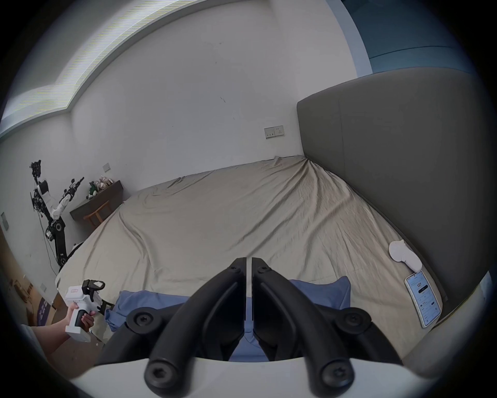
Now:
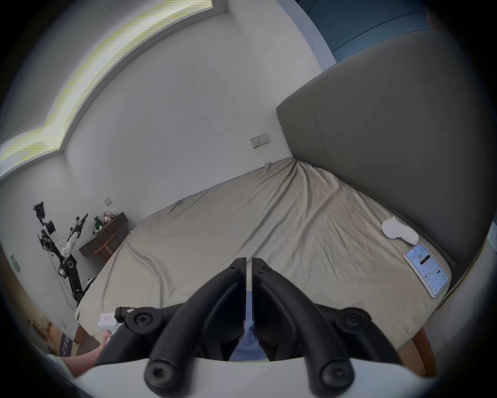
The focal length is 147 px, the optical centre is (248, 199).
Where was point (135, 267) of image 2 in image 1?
[123, 241]
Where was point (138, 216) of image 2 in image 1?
[134, 187]
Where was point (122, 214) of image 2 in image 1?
[118, 182]
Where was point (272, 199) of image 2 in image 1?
[278, 195]
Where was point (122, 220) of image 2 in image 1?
[117, 189]
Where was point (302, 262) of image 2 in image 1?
[306, 269]
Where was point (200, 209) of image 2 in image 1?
[200, 190]
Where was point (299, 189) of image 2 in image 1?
[308, 190]
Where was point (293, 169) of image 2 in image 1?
[303, 168]
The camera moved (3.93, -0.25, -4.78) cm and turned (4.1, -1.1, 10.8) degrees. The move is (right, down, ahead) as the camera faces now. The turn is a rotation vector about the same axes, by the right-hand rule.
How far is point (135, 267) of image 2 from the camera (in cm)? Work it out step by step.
Same point in image 1: (123, 241)
Lens distortion: too large to triangulate
Depth by eye ≈ 65.1 cm
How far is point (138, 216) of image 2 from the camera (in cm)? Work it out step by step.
Same point in image 1: (134, 187)
Lens distortion: too large to triangulate
Depth by eye ≈ 161.9 cm
